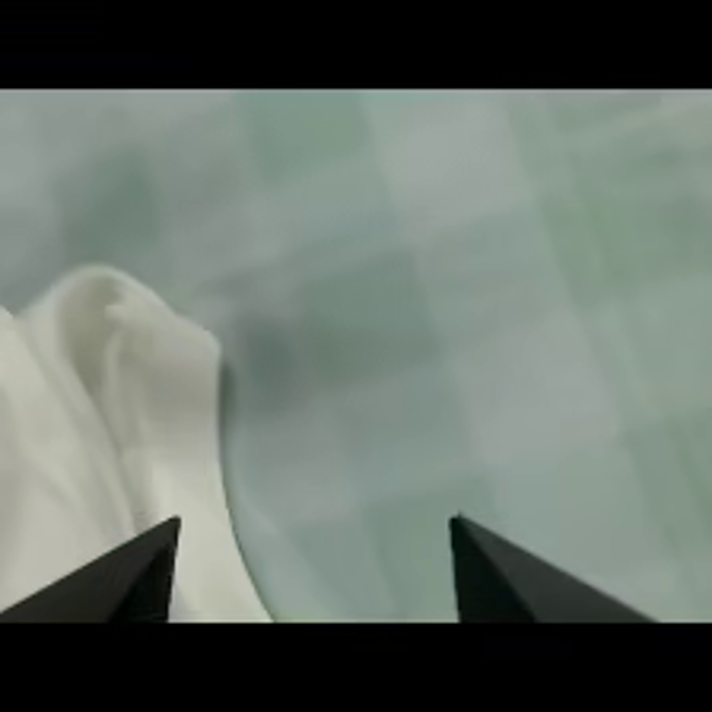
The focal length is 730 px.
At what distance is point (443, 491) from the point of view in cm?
22.7

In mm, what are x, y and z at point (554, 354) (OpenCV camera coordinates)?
(74, -12, 220)

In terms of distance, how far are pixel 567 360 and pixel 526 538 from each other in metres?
0.06

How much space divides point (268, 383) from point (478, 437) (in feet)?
0.24

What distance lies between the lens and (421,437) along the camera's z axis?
230 millimetres

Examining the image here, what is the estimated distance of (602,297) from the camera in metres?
0.22

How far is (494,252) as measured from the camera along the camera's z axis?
22.7cm

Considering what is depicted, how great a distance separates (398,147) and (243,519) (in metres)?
0.14

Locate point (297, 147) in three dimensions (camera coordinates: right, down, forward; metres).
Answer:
(-0.004, -0.085, 0.249)

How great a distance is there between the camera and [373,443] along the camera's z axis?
0.771ft

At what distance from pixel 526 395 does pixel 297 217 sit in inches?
3.80

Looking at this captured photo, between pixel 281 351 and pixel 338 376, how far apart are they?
23mm

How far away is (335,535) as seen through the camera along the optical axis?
9.36 inches

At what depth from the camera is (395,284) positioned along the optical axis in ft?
0.78

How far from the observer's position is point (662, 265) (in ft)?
0.69

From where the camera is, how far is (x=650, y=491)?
0.682ft

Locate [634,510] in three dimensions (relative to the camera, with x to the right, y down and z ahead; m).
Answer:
(0.093, 0.033, 0.209)

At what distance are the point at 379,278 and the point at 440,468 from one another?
65 mm
